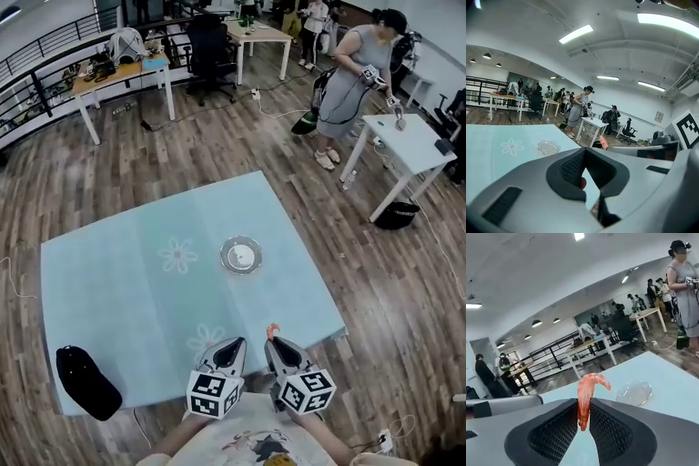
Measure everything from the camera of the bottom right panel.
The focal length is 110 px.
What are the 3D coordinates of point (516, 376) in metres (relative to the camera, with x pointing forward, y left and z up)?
(3.513, 2.156, -0.898)

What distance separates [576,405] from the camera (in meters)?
0.103

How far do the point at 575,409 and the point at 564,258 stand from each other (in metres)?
3.883

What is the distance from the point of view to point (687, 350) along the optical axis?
1.614 meters

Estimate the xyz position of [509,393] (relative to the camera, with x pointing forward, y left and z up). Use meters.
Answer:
(3.068, 2.190, -1.347)

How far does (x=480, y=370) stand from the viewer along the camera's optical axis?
104.27 inches

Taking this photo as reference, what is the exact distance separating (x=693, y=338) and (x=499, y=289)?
16.719 feet

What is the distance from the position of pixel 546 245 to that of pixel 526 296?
1.622 meters

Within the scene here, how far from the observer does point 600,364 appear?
9.475 ft

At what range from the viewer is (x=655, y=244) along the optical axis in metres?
2.563

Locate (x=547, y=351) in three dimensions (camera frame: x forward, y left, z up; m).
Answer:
(4.067, 1.260, -0.062)

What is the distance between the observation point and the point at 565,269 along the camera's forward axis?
2.963 m

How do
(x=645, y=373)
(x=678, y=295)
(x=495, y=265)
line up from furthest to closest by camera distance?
(x=495, y=265), (x=678, y=295), (x=645, y=373)

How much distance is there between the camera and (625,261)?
9.334 ft

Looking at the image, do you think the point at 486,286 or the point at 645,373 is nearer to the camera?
the point at 645,373

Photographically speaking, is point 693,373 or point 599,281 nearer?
point 693,373

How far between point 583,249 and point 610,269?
1045 mm

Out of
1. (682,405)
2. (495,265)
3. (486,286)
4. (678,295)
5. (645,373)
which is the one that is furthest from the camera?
(486,286)

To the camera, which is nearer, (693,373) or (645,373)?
(645,373)

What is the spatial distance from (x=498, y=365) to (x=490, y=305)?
212.0 centimetres

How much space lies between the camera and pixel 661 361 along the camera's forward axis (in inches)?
23.39

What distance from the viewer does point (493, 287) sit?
2.904 m

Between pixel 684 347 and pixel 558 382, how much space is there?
2.946 metres
